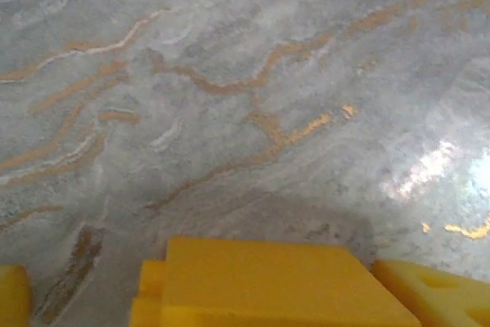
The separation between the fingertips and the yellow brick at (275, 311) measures 1.3 inches.
